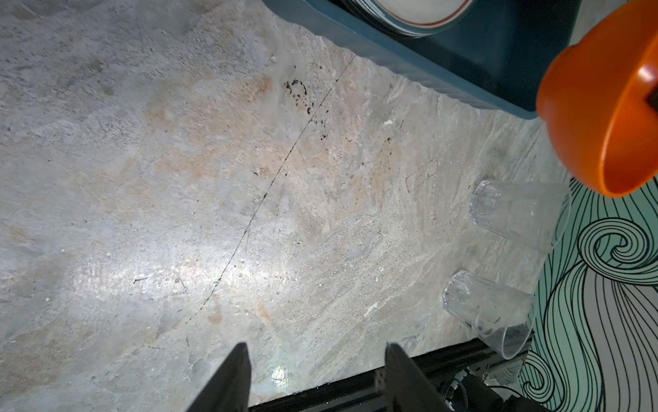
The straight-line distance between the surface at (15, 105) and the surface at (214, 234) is 5 inches.
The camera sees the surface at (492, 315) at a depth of 15 inches.
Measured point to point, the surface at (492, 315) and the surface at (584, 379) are 18 inches apart.
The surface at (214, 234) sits 9 inches from the camera.
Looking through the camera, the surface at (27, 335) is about 7 inches away.
